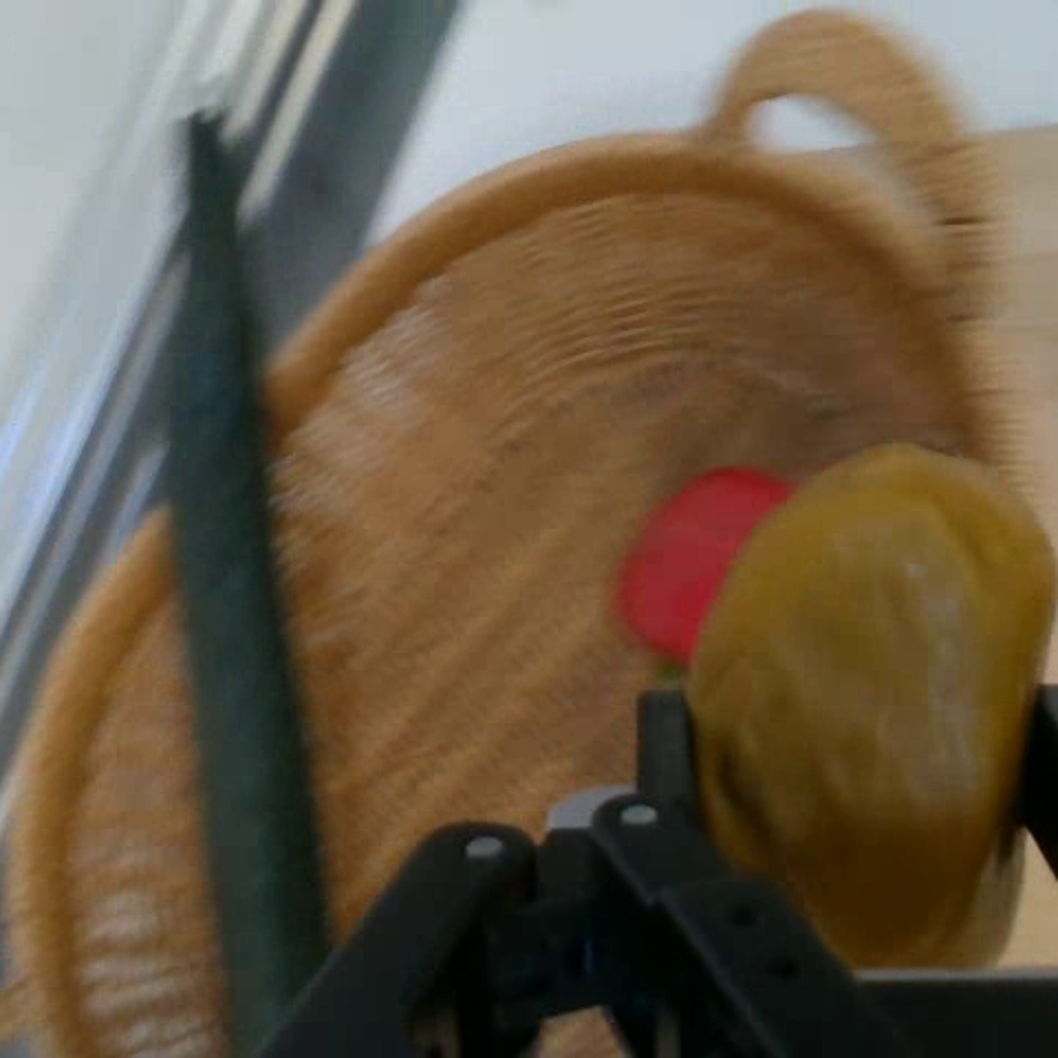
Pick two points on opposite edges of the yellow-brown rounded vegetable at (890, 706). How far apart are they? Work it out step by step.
Physical size ~ 4.2 cm
Edge pixels: (691, 680), (1028, 724)
Size in pixels = sqrt((1028 - 691)**2 + (724 - 680)**2) = 340 px
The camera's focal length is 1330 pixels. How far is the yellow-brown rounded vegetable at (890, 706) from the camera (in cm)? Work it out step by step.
Depth = focal length * physical size / size in pixels = 1330 * 4.2 / 340 = 16.4 cm
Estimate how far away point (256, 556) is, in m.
0.429
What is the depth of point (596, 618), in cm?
45.9
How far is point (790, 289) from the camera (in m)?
0.427
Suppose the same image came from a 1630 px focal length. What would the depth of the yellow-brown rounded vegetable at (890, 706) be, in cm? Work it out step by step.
Depth = focal length * physical size / size in pixels = 1630 * 4.2 / 340 = 20.1 cm
